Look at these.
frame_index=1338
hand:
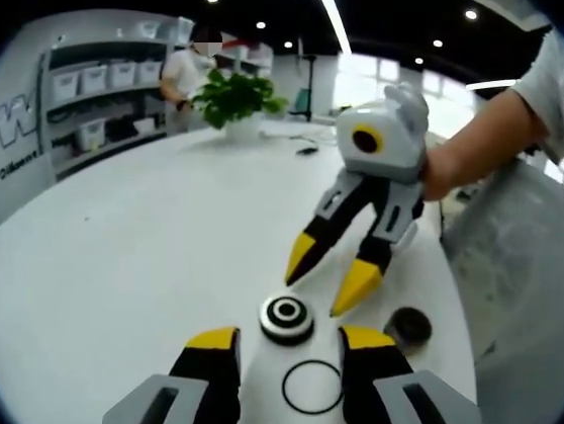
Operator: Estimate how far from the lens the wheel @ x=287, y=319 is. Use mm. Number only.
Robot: 141
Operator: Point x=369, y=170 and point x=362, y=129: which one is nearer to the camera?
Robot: point x=362, y=129
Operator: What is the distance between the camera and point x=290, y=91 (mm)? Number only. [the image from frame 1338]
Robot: 4307
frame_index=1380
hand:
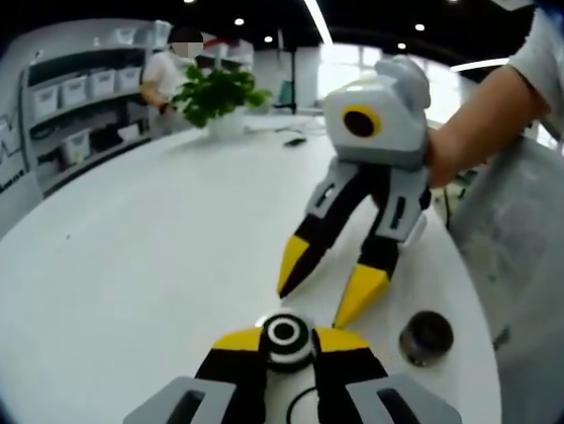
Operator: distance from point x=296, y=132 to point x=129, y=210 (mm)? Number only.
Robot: 714
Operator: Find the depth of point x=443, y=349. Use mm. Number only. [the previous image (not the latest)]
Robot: 120
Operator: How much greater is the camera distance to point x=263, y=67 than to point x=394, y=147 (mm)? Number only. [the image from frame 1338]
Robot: 3556
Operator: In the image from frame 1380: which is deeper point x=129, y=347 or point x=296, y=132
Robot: point x=296, y=132
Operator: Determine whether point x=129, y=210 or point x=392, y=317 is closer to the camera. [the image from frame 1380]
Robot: point x=392, y=317
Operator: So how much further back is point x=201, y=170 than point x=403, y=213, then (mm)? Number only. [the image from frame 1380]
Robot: 326
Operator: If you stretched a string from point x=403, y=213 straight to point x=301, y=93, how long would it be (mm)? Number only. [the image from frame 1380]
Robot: 4842
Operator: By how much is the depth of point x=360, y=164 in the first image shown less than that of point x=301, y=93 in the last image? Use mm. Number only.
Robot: 4012
